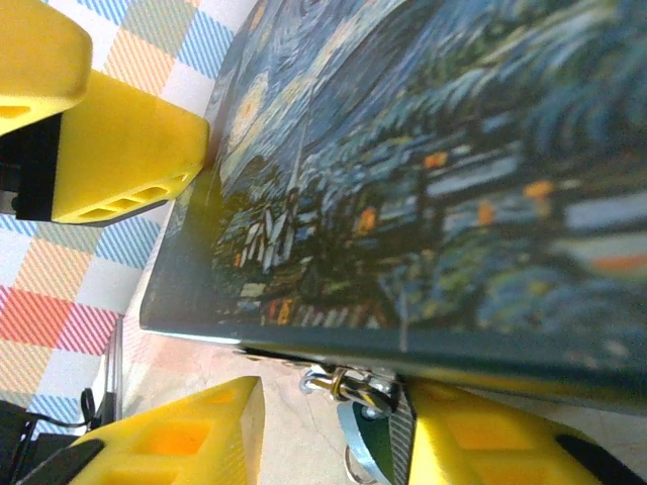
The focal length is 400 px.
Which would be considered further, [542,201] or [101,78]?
[101,78]

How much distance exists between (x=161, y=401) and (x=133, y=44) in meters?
0.55

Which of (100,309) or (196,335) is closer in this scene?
(196,335)

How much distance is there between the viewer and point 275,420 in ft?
0.60

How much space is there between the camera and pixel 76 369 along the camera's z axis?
690mm

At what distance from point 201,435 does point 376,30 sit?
76 mm

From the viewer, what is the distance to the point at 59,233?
2.062 ft

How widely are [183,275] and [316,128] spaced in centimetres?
6.3

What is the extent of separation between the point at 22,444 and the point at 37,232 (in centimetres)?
35.3

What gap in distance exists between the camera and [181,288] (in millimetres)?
109

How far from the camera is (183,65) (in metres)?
0.65

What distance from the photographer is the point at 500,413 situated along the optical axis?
2.74 inches

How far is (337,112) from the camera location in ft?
0.21

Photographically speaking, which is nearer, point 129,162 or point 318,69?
point 318,69

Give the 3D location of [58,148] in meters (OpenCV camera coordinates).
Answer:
(-0.089, -0.033, 0.135)

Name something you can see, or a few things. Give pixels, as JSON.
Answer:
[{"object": "padlock", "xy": [369, 460]}]

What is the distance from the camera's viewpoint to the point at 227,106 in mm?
138

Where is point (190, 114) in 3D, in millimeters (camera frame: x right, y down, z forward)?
(-43, -43, 131)
